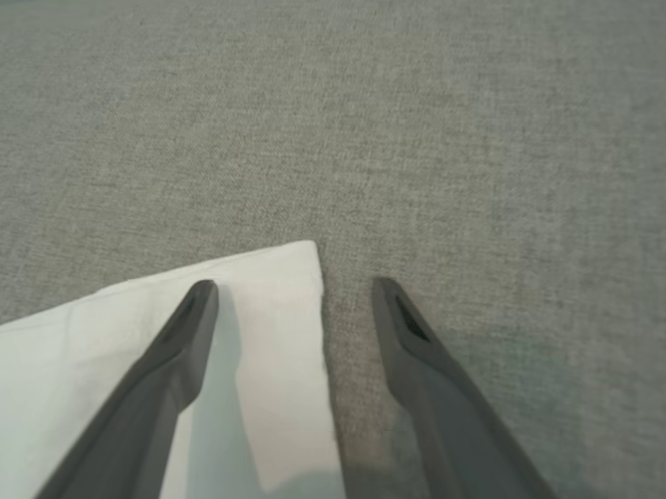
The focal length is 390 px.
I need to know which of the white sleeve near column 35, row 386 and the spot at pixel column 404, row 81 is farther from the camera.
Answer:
Of the two, the white sleeve near column 35, row 386 and the spot at pixel column 404, row 81, the farther is the spot at pixel column 404, row 81.
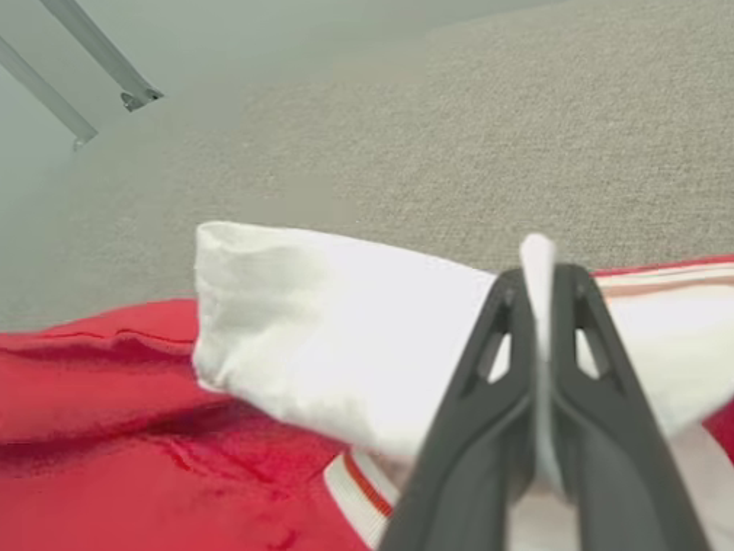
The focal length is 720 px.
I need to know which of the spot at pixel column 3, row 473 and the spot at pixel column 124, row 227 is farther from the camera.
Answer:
Of the two, the spot at pixel column 3, row 473 and the spot at pixel column 124, row 227, the farther is the spot at pixel column 124, row 227.
